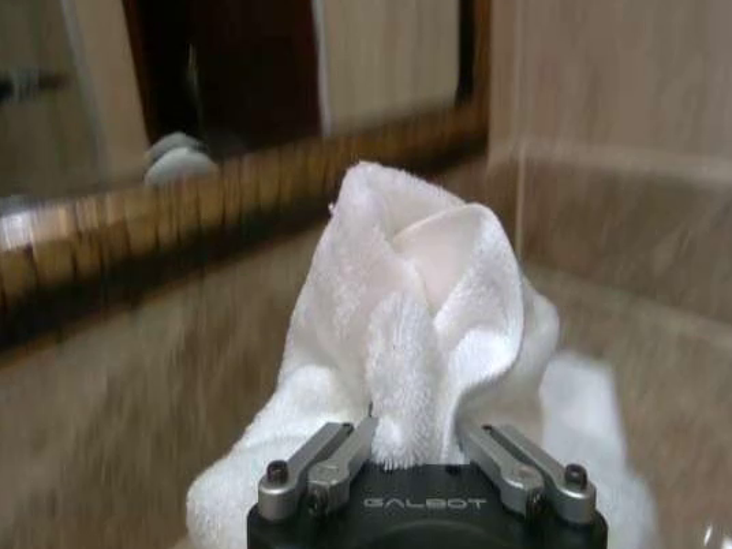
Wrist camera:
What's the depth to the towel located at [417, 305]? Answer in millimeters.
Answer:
That's 199 mm.
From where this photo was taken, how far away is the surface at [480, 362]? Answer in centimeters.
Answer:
About 19 cm.
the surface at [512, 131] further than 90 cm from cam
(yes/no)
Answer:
no
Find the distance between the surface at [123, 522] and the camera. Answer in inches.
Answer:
Looks like 10 in.
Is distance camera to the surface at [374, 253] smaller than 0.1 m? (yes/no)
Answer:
no
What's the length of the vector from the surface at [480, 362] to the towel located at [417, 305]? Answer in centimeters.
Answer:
Around 3 cm, point to point.
